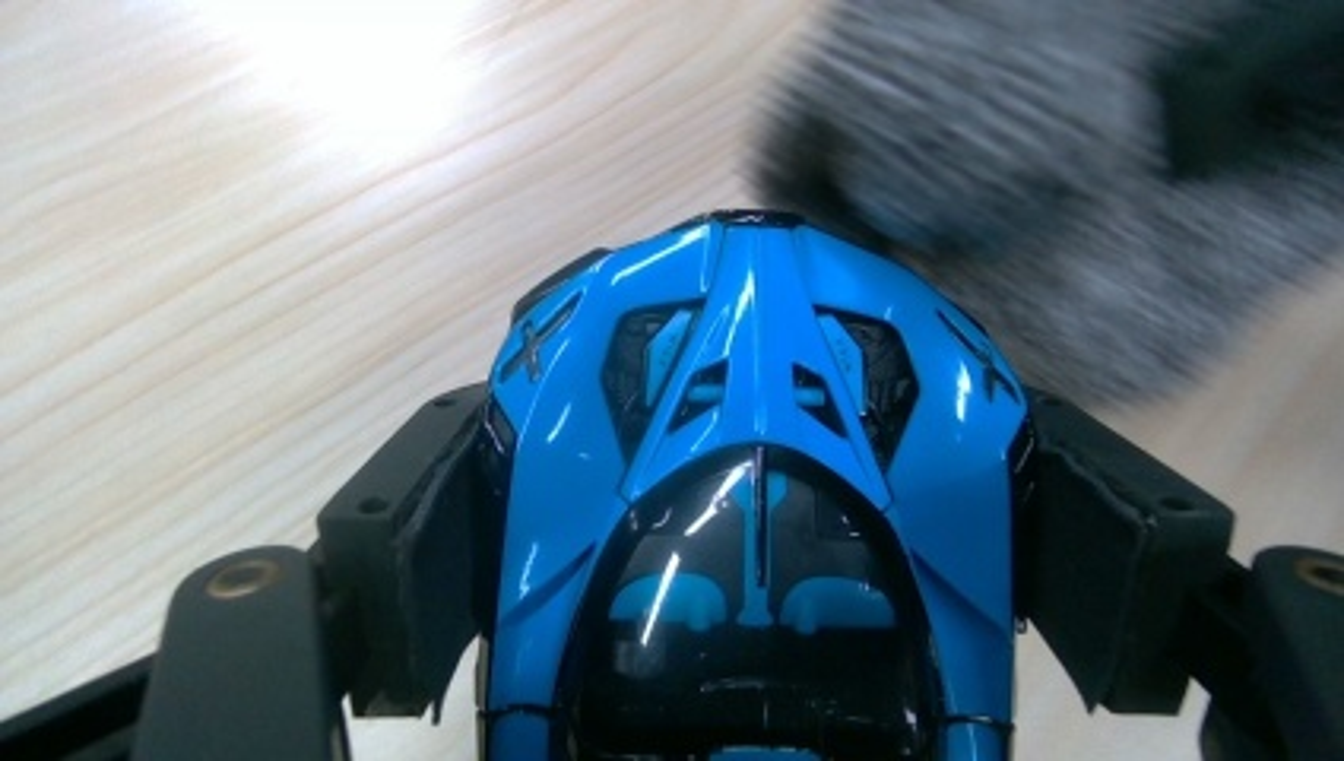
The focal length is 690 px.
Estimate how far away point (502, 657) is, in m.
0.07
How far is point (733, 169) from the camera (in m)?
0.23
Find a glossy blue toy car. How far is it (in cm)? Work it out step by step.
Position in the image: (759, 404)
Edges: (497, 484), (1013, 487)
Size in the image = sqrt((1013 - 497)^2 + (487 - 484)^2) = 516 px
Real size: about 5.4 cm
Distance = focal length * real size / size in the image = 690 * 5.4 / 516 = 7.2 cm
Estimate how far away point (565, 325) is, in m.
0.07
